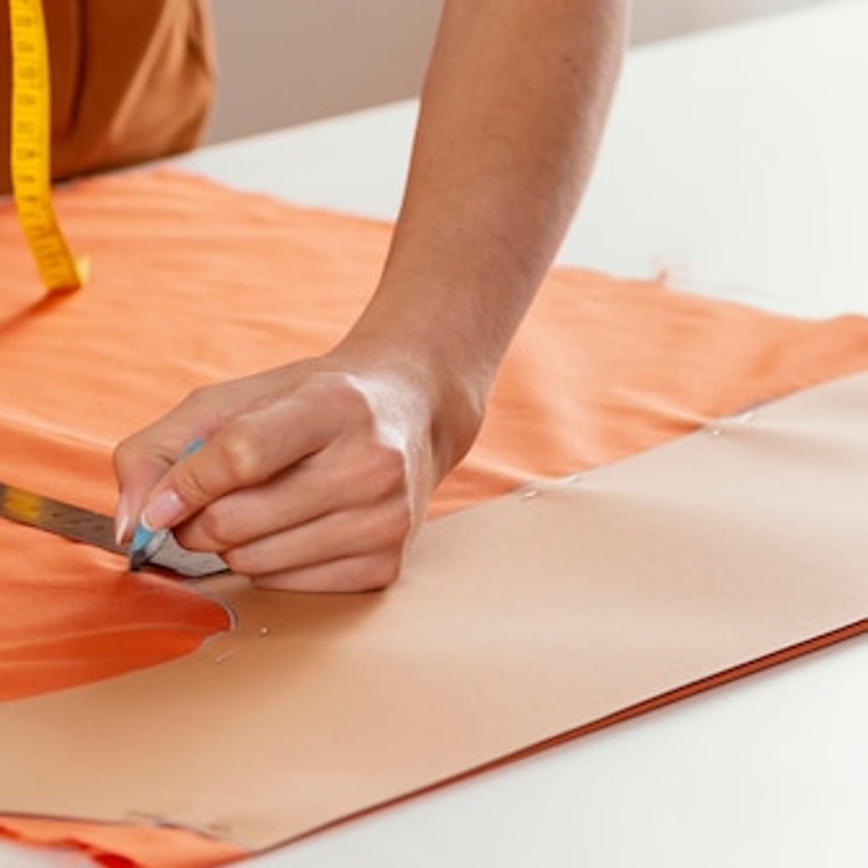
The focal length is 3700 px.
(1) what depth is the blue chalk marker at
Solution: Around 1.34m.
